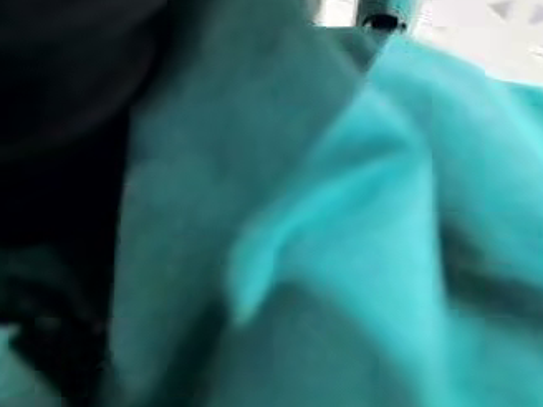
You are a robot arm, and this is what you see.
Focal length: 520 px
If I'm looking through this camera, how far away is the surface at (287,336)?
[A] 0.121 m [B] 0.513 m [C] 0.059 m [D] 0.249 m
C
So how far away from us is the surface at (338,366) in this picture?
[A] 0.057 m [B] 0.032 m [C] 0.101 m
A
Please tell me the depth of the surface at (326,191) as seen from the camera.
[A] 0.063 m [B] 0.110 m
A
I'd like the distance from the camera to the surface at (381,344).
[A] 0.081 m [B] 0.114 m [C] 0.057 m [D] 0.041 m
C
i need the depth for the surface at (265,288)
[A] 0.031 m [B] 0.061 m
B
